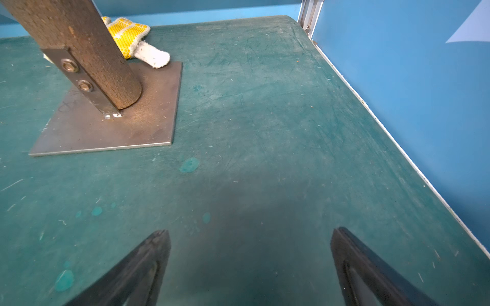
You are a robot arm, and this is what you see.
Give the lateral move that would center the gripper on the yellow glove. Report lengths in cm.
19.8 left
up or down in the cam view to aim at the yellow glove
up
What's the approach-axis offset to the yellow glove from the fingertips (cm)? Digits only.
27.1
